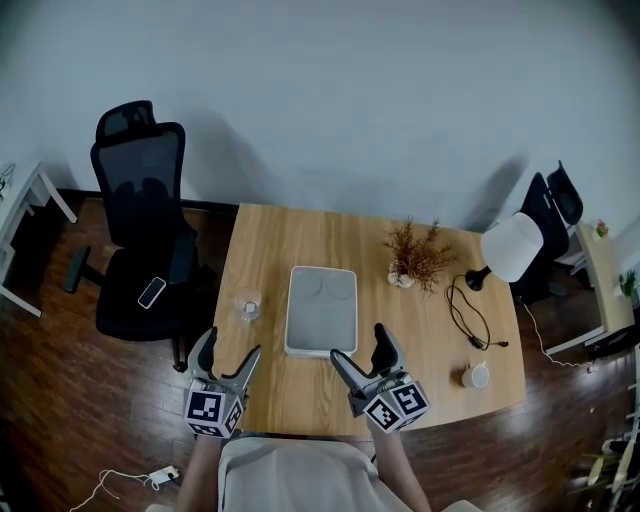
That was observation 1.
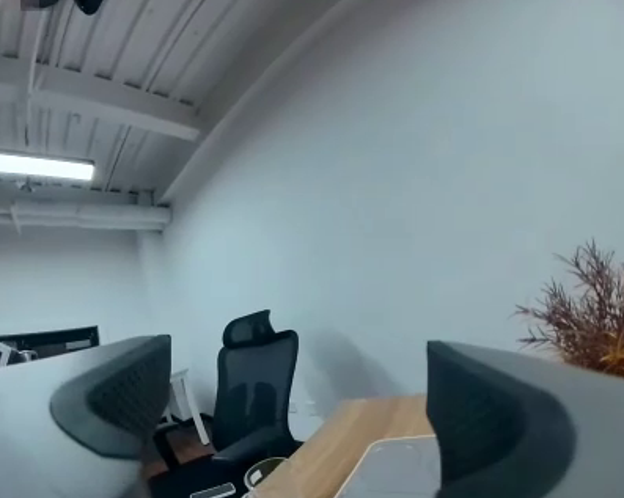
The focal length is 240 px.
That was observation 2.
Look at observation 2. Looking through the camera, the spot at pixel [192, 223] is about 216cm away.
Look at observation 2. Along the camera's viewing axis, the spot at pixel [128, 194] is 265cm out.
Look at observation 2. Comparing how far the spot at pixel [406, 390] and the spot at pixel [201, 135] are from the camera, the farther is the spot at pixel [201, 135].
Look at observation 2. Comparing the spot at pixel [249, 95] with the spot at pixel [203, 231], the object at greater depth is the spot at pixel [203, 231].
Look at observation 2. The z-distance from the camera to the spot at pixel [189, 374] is 249cm.
